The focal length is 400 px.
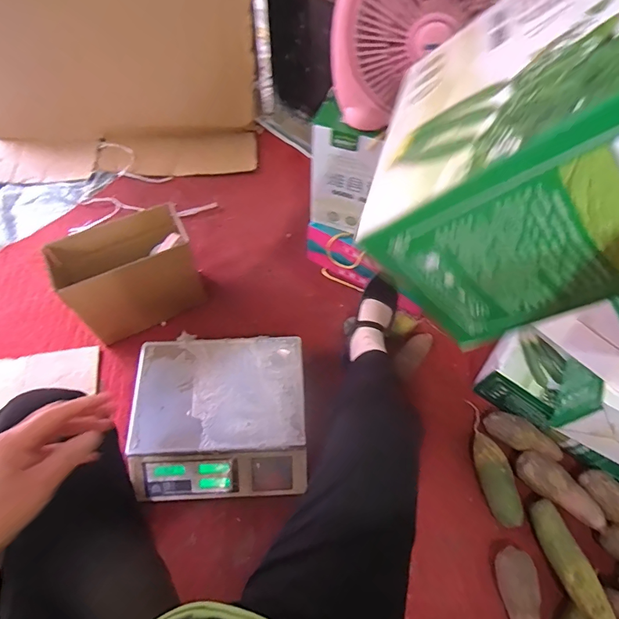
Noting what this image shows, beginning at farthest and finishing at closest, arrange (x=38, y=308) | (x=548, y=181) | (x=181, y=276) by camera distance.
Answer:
(x=38, y=308)
(x=181, y=276)
(x=548, y=181)

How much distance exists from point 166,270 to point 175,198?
0.412 meters

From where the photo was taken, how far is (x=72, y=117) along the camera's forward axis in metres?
1.301

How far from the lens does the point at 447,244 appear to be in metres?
0.262

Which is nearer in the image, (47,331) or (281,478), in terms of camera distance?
(281,478)

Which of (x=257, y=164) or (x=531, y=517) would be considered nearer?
(x=531, y=517)

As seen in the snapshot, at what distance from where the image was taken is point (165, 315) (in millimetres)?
1002

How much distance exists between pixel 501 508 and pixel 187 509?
60.3 cm

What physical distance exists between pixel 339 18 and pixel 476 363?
786mm

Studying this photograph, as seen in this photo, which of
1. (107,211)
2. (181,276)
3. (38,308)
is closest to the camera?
(181,276)

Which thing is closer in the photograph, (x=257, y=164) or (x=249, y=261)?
(x=249, y=261)

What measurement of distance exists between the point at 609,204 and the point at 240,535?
0.808 m

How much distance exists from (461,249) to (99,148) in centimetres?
142.0

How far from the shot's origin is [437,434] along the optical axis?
2.816 ft

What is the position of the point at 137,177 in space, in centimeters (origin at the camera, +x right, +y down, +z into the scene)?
(-53.7, -41.2, 126.0)

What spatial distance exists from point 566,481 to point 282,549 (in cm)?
60.5

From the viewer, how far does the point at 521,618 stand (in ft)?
2.242

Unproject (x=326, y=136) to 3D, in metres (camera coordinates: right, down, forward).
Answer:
(0.034, -0.339, 0.793)

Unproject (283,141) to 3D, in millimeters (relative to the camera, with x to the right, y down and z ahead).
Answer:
(-89, -567, 1364)

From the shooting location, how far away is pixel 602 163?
20.0 centimetres

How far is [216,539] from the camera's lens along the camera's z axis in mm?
775

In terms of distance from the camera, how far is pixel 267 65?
1.428 meters

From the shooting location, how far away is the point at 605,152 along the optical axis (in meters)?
0.196
